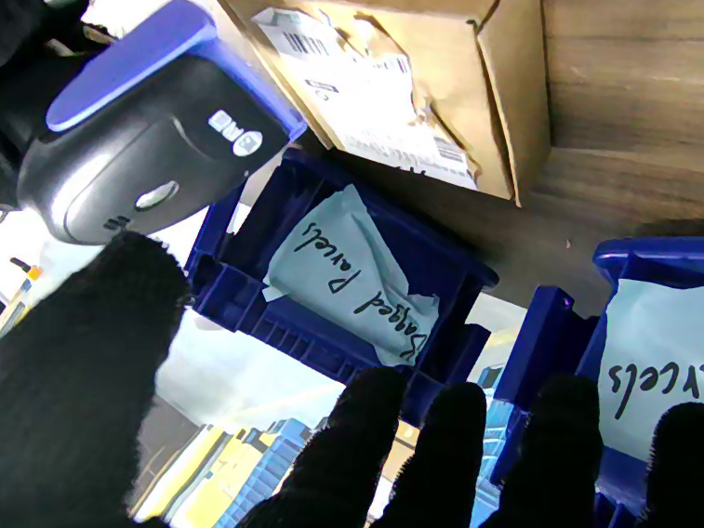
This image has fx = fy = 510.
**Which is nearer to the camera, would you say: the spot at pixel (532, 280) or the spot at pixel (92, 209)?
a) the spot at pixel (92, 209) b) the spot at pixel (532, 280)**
a)

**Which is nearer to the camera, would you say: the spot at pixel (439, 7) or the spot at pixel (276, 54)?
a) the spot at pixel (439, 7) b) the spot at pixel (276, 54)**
a)

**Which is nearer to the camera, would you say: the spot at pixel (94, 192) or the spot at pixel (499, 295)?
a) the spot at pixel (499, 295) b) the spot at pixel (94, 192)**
b)

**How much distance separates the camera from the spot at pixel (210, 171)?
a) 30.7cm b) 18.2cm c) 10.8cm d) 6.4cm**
b)

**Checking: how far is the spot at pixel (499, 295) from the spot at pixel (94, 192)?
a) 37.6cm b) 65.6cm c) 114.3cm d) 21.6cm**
a)

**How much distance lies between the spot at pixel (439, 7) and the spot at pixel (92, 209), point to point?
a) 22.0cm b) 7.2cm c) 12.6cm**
c)

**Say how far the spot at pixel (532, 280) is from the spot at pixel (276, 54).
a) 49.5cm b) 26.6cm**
b)

